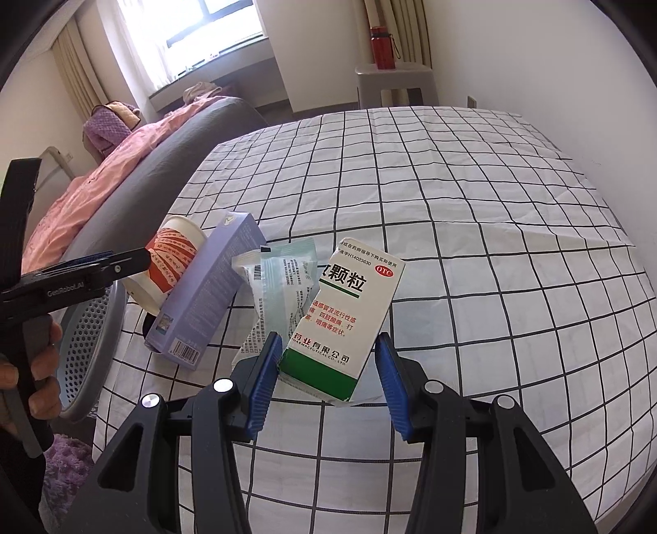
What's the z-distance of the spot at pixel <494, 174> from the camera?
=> 9.9 in
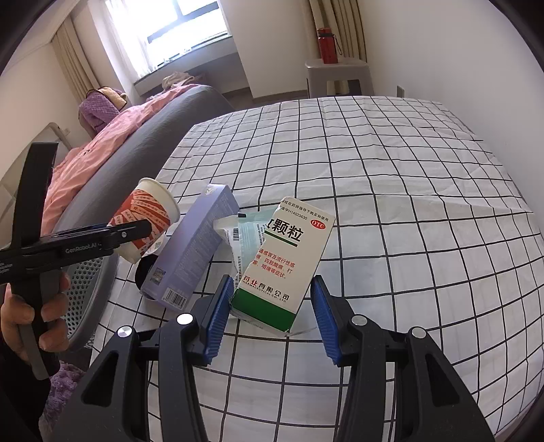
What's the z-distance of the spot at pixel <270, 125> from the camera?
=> 15.7 in
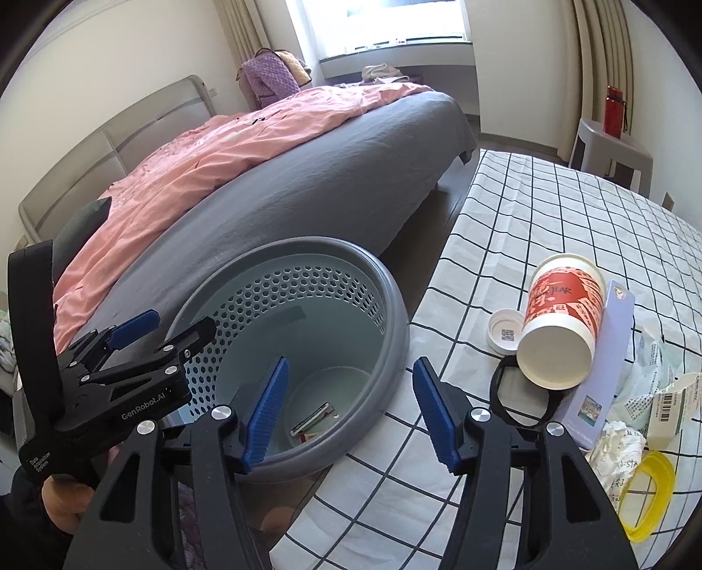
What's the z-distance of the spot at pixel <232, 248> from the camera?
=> 14.3 in
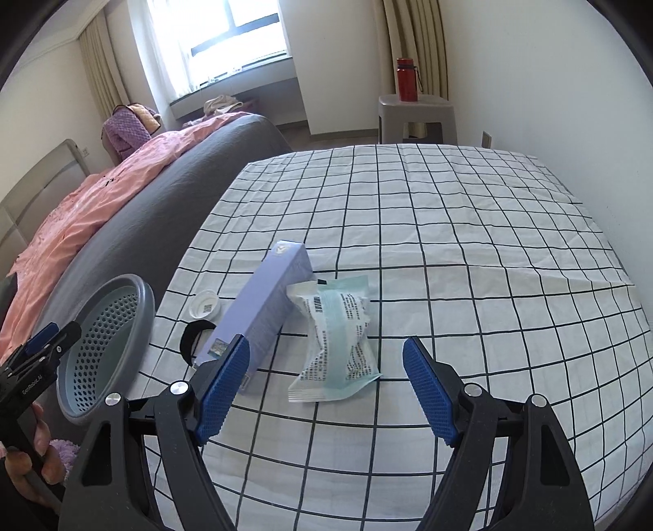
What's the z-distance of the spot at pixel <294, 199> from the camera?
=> 15.4 in
